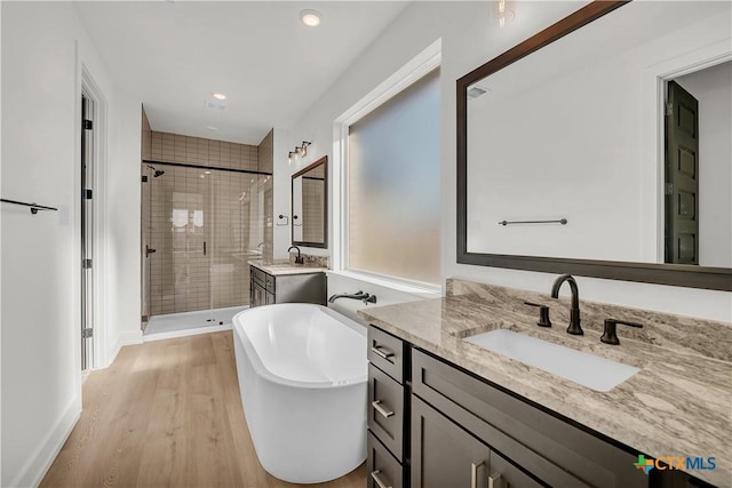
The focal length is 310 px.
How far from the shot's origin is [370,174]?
2.63 meters

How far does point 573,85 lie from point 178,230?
4.78m

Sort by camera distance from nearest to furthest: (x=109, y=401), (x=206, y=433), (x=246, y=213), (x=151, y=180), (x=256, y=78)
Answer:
(x=206, y=433)
(x=109, y=401)
(x=256, y=78)
(x=151, y=180)
(x=246, y=213)

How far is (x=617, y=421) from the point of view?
55cm

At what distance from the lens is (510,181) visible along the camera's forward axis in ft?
4.54

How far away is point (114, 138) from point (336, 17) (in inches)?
101

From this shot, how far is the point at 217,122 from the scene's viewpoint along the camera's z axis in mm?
3979

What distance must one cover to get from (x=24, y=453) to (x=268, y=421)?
1085 millimetres

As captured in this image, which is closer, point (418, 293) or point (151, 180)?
point (418, 293)

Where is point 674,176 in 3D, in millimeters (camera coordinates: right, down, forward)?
(916, -201, 928)

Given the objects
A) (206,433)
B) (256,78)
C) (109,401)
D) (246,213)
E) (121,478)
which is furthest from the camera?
(246,213)

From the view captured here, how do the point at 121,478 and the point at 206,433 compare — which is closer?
the point at 121,478

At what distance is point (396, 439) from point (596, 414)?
0.76 metres

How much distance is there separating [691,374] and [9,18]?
2647mm

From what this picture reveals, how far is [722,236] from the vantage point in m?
0.83

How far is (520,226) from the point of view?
4.40 feet

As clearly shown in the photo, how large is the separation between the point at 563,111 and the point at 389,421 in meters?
1.35

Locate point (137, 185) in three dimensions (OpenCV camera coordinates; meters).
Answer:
(-2.40, -0.61, 3.29)

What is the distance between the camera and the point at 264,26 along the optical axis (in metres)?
2.13

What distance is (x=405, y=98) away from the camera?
226 cm

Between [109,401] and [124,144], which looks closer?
[109,401]

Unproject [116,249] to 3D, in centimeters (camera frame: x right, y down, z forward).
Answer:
(-248, 6, 309)

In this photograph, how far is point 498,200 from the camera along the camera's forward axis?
1441mm
